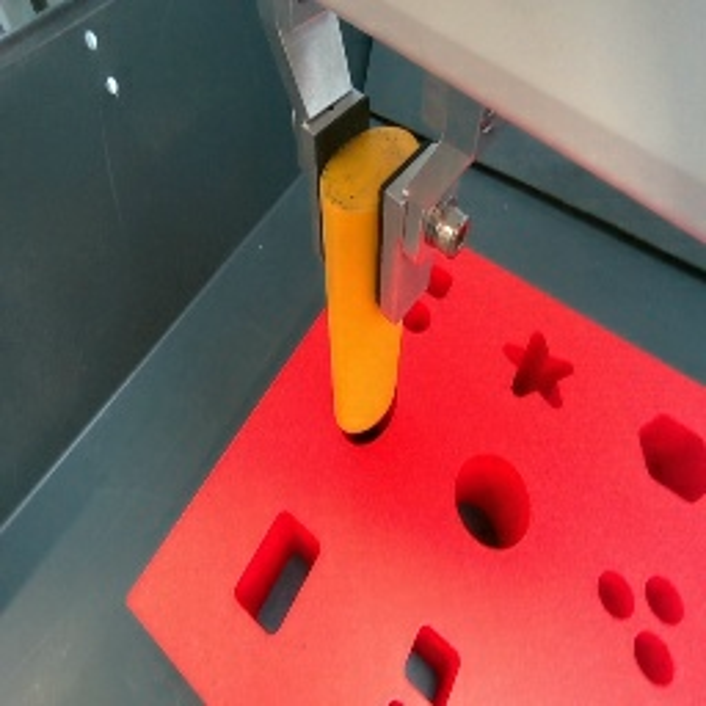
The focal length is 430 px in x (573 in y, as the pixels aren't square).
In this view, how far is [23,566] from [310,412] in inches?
6.86

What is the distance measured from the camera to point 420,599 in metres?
0.182

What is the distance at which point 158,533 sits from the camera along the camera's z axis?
244 millimetres

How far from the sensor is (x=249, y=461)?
0.211 m

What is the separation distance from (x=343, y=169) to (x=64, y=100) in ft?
0.625

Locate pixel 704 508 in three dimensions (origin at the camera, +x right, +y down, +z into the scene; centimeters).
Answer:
(16.6, 5.4, 19.7)

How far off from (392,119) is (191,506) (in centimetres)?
32.5

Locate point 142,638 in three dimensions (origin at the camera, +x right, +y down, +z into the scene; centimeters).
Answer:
(-10.5, 11.1, 22.0)

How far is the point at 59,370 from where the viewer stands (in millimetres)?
255

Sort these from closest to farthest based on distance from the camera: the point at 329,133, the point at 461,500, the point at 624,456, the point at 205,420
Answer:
the point at 329,133 → the point at 624,456 → the point at 461,500 → the point at 205,420

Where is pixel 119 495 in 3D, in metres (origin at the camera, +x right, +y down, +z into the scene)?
(-0.134, 0.064, 0.254)

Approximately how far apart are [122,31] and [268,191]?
0.138m

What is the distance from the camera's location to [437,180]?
110 millimetres

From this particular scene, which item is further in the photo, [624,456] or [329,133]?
[624,456]

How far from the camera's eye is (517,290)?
25.7 cm

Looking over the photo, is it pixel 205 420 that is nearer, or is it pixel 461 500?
pixel 461 500

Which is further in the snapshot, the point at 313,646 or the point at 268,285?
the point at 268,285

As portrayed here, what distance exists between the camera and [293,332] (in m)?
0.307

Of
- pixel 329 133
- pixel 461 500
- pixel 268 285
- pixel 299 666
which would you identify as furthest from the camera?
pixel 268 285

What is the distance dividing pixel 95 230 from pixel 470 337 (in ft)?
0.737

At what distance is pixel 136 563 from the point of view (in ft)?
0.777

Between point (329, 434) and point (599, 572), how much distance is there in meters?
0.129

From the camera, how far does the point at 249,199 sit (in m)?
0.345
